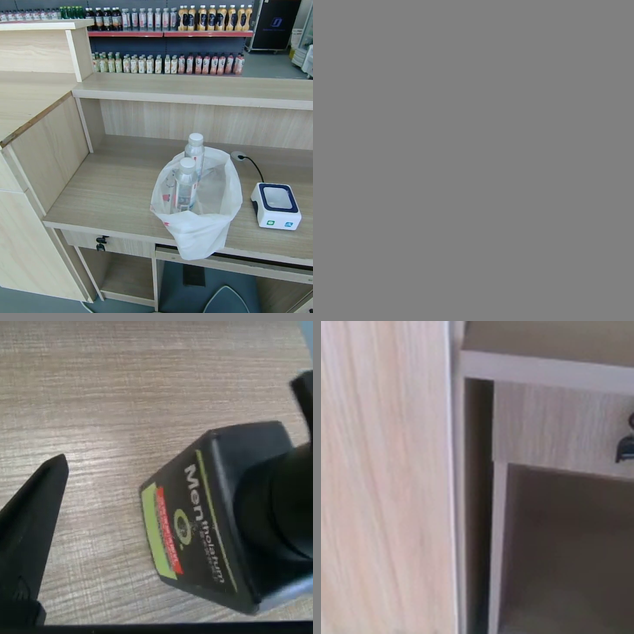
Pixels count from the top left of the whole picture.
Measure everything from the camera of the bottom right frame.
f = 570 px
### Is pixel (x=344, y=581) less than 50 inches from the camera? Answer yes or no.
yes

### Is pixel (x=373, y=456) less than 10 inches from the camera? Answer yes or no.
no

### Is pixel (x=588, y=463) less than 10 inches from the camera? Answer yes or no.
no

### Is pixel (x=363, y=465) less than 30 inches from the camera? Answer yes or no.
yes

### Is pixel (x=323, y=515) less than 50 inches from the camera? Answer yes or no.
yes

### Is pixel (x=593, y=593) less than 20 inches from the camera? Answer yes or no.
no

